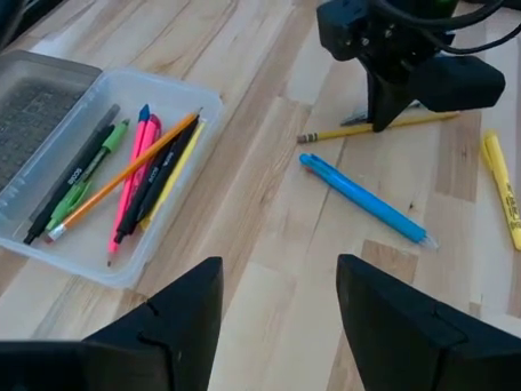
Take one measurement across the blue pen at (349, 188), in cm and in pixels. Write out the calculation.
True span: about 14.7 cm
Opposite edges: (300, 155), (435, 247)
Span in the image = sqrt((435 - 300)^2 + (247 - 155)^2) = 163 px
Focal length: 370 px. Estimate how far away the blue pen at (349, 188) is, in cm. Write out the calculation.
Depth = focal length * true span / span in the image = 370 * 14.7 / 163 = 33.4 cm
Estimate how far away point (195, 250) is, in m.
0.319
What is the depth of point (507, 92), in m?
0.431
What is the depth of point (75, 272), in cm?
28.4
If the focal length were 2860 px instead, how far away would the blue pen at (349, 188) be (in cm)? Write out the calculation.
Depth = focal length * true span / span in the image = 2860 * 14.7 / 163 = 257.9 cm
